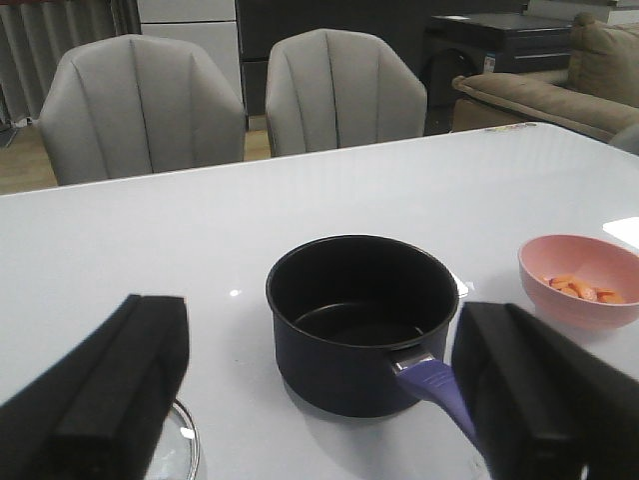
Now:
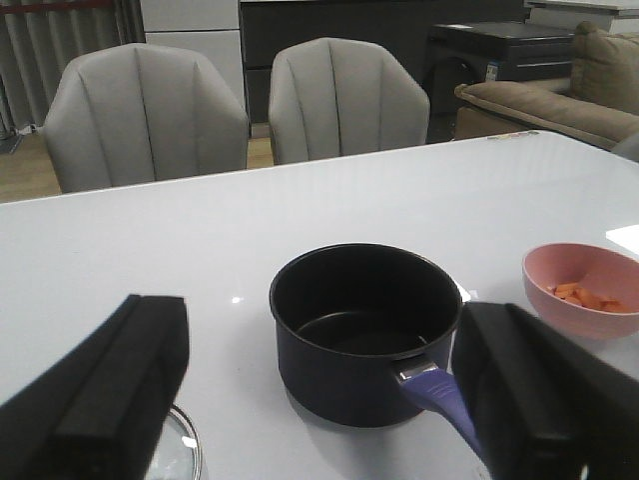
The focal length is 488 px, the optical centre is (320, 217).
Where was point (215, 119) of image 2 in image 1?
[211, 111]
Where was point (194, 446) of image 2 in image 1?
[192, 437]
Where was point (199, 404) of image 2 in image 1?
[197, 395]
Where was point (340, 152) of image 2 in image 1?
[338, 144]
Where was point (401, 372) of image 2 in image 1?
[398, 362]
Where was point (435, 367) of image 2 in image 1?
[432, 357]
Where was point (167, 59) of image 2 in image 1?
[163, 50]
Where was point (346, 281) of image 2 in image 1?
[344, 273]
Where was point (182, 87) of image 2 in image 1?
[178, 79]
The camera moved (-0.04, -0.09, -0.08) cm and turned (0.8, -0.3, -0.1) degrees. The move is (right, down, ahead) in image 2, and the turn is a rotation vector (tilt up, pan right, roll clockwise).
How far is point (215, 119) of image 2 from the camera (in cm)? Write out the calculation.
Match in image 1: (211, 111)
Lens distortion: small
Corrected for the turn = (211, 111) rotated by (-0.8, 0.3, 0.1) degrees = (214, 118)
Disparity in x = 214 − 215 = -1 px, too small to triangulate
Depth by eye ≈ 130.0 cm
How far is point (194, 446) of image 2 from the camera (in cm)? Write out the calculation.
Match in image 1: (192, 437)
Lens distortion: small
Corrected for the turn = (192, 437) rotated by (-0.8, 0.3, 0.1) degrees = (194, 445)
Disparity in y = 445 − 446 = -1 px, too small to triangulate
Depth by eye ≈ 39.0 cm
